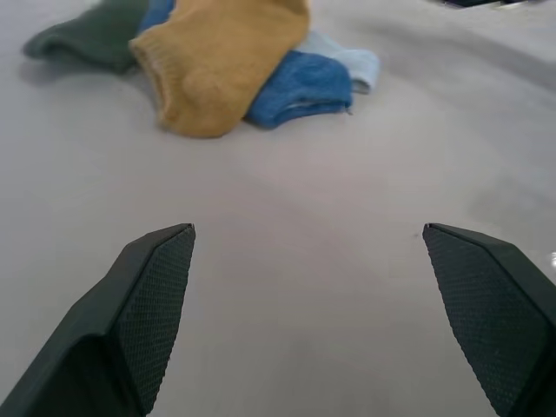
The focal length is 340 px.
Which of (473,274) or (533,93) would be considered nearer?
(473,274)

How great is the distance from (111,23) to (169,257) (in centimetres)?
24.8

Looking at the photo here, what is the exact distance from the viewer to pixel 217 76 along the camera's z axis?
229 mm

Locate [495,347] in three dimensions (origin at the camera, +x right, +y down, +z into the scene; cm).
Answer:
(4.4, 2.8, 7.0)

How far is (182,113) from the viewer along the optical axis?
8.73 inches

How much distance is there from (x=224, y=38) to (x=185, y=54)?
35 mm

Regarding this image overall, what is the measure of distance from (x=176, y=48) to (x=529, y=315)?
0.252 meters

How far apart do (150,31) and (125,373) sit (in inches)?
9.67

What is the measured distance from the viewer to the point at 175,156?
0.206 meters

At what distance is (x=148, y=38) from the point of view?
0.778 feet

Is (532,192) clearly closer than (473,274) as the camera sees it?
No

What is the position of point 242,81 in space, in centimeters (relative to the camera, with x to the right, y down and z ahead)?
(-2.5, -8.6, 22.9)

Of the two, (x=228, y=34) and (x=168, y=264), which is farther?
(x=228, y=34)

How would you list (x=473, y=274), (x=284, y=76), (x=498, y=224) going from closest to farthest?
(x=473, y=274) → (x=498, y=224) → (x=284, y=76)

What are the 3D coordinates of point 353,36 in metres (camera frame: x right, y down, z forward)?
(0.069, -0.164, 0.323)

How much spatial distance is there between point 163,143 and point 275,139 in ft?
0.232

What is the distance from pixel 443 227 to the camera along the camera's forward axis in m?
0.094

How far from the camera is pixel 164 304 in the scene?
7.7 cm

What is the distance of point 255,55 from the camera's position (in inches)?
9.84

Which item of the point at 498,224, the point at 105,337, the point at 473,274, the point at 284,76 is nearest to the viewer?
the point at 105,337

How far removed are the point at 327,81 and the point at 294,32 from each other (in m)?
0.063

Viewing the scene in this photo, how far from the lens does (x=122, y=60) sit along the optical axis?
255mm

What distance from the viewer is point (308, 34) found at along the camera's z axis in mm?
298
